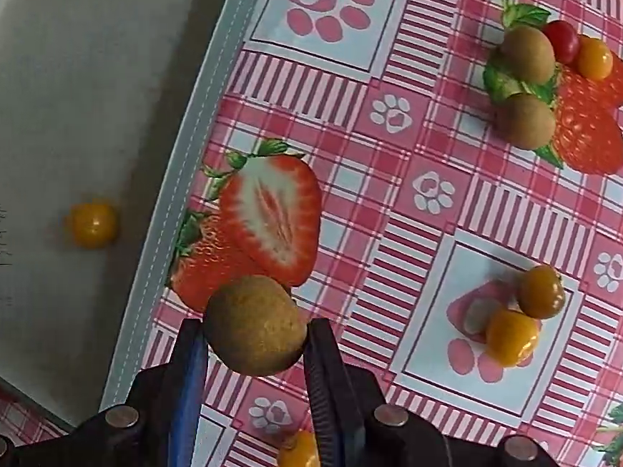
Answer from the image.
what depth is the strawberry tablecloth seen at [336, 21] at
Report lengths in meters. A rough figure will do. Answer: 0.20 m
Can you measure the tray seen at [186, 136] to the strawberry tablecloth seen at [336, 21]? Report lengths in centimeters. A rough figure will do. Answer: 10 cm
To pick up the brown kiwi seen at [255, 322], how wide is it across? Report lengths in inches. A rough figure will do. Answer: 1 in
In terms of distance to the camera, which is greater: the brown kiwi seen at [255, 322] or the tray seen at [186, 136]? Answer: the tray
